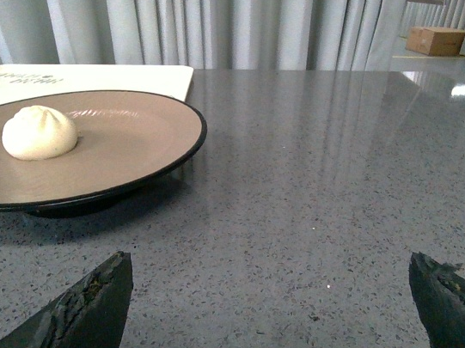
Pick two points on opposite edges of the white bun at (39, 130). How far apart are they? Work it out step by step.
Actual size ≈ 4.6 cm
Edges: (39, 106), (39, 159)
Size in the image = 159 - 106 = 53 px
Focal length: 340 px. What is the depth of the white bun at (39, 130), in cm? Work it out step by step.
Depth = focal length * actual size / size in the image = 340 * 4.6 / 53 = 29.5 cm
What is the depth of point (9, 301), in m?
0.190
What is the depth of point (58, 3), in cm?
61.9
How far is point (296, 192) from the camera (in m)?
0.296
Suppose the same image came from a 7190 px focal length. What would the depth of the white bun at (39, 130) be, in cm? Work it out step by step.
Depth = focal length * actual size / size in the image = 7190 * 4.6 / 53 = 624.0 cm
